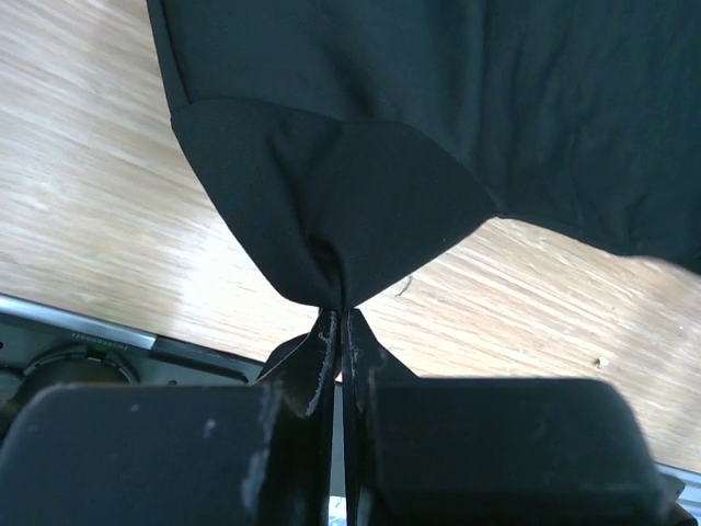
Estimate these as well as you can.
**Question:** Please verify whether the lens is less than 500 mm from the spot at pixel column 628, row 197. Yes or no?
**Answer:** yes

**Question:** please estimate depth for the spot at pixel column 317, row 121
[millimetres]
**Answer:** approx. 244 mm

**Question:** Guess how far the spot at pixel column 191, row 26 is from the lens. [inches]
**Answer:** approx. 8.1 in

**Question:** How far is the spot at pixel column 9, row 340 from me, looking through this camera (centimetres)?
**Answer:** approx. 25.2 cm

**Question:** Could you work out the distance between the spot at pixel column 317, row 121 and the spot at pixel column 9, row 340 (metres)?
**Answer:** approx. 0.222 m

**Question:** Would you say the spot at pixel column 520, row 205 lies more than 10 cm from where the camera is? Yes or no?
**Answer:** yes

